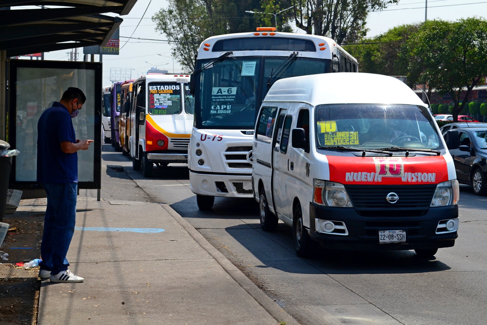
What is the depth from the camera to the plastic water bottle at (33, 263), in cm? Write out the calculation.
Edges: (23, 267), (41, 259)
Real size across the line of sight ≈ 21.2 cm
Size in pixels = √((41 - 23)² + (267 - 259)²) = 20 px
Focal length ≈ 630 px
Depth = focal length · real size / size in pixels = 630 · 21.2 / 20 = 667.8 cm
